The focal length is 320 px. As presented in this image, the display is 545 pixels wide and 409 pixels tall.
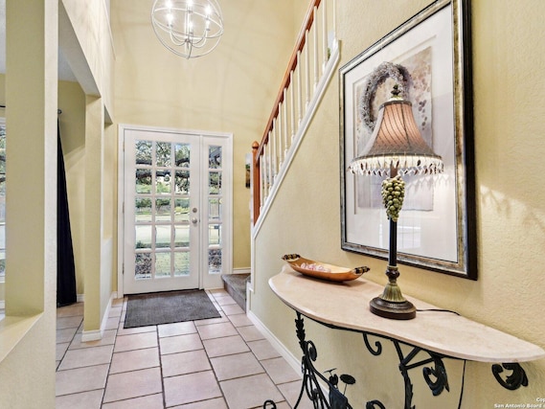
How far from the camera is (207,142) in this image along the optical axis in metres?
4.27

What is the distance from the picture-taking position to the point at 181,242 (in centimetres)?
417

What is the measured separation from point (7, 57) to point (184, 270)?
10.7 ft

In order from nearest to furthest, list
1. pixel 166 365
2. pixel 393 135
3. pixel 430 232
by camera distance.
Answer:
pixel 393 135 → pixel 430 232 → pixel 166 365

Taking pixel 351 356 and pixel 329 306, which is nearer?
pixel 329 306

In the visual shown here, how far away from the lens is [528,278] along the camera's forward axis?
965mm

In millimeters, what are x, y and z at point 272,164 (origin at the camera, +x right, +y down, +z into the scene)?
(-1, -358, 2813)

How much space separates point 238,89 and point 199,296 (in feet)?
9.32

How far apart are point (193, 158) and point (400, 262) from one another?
335 cm

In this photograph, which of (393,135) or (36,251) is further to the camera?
(36,251)

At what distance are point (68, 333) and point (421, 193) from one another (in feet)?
10.4

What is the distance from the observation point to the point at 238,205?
14.5 ft

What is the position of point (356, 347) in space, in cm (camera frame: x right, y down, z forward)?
(44, 74, 165)

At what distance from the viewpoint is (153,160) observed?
4035mm

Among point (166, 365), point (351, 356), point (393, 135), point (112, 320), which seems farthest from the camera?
point (112, 320)

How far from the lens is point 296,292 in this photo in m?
1.41

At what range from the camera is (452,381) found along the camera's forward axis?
1166 mm

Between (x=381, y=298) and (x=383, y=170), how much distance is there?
50 centimetres

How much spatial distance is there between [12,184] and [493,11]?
189 cm

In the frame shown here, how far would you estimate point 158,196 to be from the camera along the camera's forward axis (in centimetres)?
406

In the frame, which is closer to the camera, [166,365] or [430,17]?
[430,17]

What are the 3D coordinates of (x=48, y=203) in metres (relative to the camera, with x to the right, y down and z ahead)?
(-0.98, 0.00, 1.37)

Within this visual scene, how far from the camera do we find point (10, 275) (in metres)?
1.26
